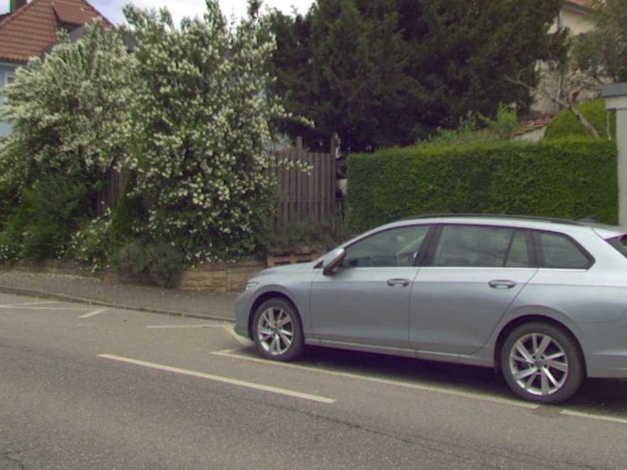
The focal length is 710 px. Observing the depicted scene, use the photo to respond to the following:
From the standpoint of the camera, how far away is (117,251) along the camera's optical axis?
14.4 metres

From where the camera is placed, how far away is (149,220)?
1513 centimetres

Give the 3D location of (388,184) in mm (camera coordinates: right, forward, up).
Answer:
(1117, 10502, 738)

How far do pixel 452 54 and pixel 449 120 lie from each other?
5.50ft

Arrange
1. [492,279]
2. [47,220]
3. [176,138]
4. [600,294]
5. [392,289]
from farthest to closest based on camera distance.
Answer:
[47,220] → [176,138] → [392,289] → [492,279] → [600,294]

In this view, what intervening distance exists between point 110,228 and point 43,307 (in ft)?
10.8

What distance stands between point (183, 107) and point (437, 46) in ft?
20.0

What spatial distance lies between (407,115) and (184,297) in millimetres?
6419

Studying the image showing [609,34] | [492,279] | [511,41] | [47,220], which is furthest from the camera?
[609,34]

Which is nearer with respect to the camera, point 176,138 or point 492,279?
point 492,279

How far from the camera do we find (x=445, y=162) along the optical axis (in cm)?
996

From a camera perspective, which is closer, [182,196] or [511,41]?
[182,196]

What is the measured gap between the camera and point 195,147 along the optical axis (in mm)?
12719

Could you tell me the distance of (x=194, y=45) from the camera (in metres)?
12.6

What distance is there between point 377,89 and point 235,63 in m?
2.84

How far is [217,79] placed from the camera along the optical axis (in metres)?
14.7

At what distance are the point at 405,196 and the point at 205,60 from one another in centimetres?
497

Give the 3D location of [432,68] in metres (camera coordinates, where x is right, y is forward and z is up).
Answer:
(2.62, 15.40, 3.56)

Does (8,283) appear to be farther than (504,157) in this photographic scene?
Yes

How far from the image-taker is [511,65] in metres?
14.5

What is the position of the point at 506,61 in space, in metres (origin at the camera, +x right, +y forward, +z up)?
(3.98, 14.52, 3.49)

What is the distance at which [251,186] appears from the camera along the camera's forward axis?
13307mm

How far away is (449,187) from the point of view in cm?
992
